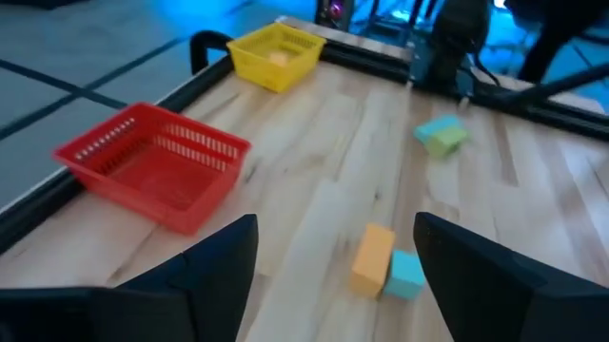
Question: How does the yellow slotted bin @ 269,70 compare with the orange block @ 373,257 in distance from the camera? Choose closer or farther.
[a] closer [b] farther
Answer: b

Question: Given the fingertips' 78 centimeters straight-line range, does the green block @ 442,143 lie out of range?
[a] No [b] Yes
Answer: a

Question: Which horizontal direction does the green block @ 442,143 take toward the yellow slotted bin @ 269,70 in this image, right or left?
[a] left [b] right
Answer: a

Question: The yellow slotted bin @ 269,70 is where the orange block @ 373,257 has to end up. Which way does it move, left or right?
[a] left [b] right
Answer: a

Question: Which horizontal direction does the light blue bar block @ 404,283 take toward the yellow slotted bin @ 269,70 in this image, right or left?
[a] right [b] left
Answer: b

